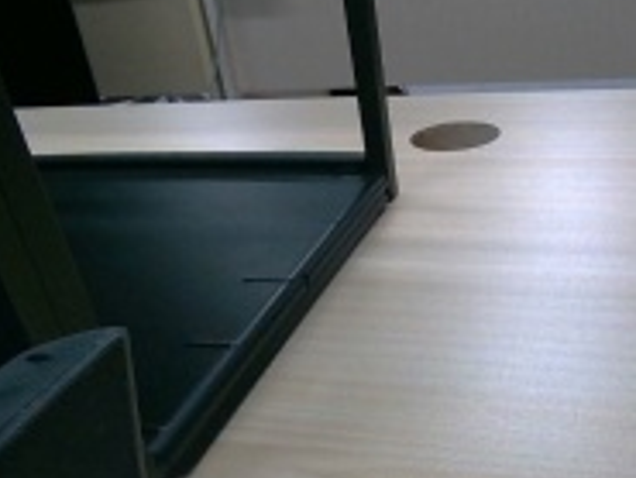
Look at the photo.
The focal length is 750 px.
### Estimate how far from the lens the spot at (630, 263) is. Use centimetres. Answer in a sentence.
The depth of the spot at (630, 263) is 27.5cm.

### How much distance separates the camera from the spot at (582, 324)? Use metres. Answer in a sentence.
In camera coordinates, the spot at (582, 324) has a depth of 0.241m.

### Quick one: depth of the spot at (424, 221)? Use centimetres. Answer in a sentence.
From where the picture was taken, the spot at (424, 221) is about 33.5cm away.

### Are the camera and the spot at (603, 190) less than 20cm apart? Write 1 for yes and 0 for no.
0

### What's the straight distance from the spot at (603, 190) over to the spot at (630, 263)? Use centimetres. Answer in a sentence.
Going straight from the spot at (603, 190) to the spot at (630, 263) covers 7.2cm.

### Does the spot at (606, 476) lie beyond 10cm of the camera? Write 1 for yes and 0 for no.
1

